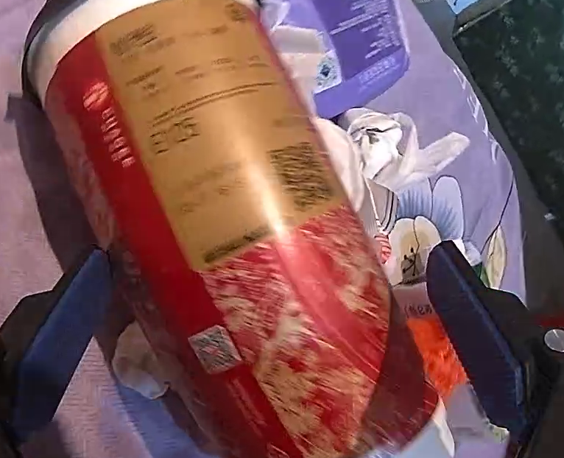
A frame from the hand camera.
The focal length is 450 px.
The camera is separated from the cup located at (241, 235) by 10.9 cm.
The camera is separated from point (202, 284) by 11.0 cm.
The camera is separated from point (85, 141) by 11.7 cm.
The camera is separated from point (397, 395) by 11.4 cm.
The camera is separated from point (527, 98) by 194.2 cm.
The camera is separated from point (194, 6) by 11.4 cm.
